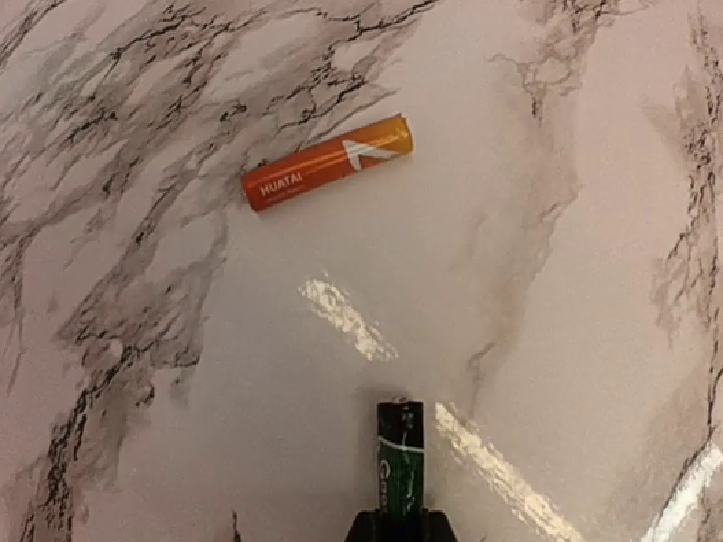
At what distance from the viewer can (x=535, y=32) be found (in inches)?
5.01

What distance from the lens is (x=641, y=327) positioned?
0.334 feet

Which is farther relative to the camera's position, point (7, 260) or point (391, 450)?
point (7, 260)

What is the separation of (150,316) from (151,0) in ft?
0.397

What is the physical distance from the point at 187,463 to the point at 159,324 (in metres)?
0.036

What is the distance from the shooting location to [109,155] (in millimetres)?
126

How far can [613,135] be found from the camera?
11.6 cm

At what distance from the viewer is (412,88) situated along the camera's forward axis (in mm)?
124

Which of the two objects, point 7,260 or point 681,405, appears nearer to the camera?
point 681,405

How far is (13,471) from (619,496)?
169 mm

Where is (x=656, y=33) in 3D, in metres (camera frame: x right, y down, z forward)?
(0.102, -0.086, 0.126)

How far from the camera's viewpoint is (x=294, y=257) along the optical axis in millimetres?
113

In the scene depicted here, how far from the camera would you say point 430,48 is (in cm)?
12.7

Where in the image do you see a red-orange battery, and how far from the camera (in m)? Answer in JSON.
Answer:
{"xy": [328, 162], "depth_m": 0.110}

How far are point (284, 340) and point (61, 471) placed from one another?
0.253 feet

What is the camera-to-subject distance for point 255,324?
0.359ft

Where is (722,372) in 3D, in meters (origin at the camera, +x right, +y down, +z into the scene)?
(0.097, 0.027, 0.096)
